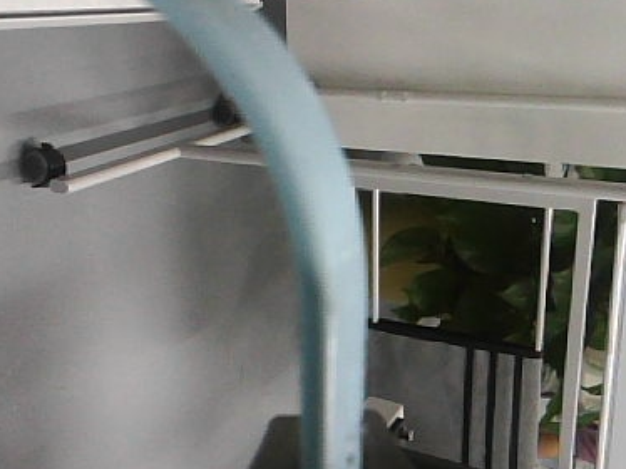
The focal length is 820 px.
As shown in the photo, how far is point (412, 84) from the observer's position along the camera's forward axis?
1.567m

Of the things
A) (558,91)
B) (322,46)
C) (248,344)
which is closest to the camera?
(558,91)

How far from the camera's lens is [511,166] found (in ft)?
5.101

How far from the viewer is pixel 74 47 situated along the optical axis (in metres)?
1.278

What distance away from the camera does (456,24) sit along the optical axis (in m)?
1.503

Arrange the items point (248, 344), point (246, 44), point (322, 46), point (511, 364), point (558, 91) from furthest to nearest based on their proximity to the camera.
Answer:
1. point (248, 344)
2. point (322, 46)
3. point (558, 91)
4. point (511, 364)
5. point (246, 44)

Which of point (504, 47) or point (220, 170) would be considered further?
point (220, 170)

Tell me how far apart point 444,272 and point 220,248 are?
54.0 cm

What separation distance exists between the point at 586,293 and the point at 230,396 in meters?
0.906

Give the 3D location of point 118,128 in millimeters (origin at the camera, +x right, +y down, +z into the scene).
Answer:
(-326, -177, 1396)

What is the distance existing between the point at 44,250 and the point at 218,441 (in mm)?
718

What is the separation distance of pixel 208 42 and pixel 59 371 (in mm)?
1348

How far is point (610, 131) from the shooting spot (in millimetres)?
1407

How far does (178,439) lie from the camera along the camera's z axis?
1.673 meters

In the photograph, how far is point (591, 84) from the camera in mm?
1420

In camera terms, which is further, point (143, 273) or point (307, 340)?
point (143, 273)

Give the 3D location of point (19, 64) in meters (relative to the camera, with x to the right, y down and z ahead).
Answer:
(-0.414, -0.239, 1.185)

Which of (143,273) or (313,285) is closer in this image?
(313,285)

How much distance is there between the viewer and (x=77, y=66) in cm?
129.1

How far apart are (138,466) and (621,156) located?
1.041 meters

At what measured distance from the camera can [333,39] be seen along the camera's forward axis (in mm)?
1620

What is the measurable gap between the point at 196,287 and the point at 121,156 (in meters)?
0.377

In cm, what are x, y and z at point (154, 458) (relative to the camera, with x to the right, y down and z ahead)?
(-30.9, 43.8, 160.6)
